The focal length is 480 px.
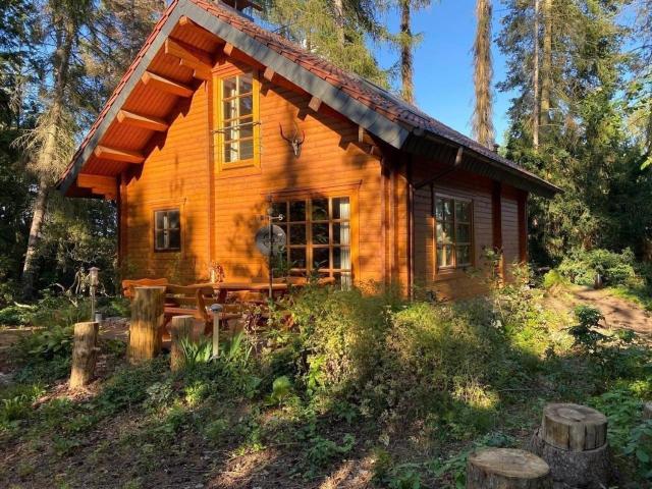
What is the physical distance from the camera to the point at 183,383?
545cm

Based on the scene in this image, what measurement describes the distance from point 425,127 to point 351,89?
4.04ft

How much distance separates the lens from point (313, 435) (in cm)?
427

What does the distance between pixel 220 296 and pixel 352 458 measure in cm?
396

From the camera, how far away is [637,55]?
28.8 ft

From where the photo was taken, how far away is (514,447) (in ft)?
11.6

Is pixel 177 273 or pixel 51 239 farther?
pixel 51 239

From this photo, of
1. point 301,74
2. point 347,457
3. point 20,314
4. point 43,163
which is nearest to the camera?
point 347,457

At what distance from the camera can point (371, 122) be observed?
6.65 metres

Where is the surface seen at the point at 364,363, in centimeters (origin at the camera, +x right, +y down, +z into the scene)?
(36, 113, 460)

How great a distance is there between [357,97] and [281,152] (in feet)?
7.94

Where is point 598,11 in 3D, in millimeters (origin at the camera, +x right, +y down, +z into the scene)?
(10287, -8788, 18234)

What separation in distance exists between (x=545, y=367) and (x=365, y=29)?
1598cm

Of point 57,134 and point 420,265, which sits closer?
point 420,265

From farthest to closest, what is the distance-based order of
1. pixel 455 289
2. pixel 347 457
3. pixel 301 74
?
pixel 455 289
pixel 301 74
pixel 347 457

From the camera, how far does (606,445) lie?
9.53ft

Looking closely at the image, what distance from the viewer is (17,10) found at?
13.6 metres

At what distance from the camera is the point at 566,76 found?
2077cm

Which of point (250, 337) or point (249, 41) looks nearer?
point (250, 337)

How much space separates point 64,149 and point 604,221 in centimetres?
1636

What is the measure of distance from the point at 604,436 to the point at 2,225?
19.1 m

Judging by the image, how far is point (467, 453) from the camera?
3.38 meters

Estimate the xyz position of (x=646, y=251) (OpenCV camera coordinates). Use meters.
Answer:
(10.45, 0.22, 15.76)
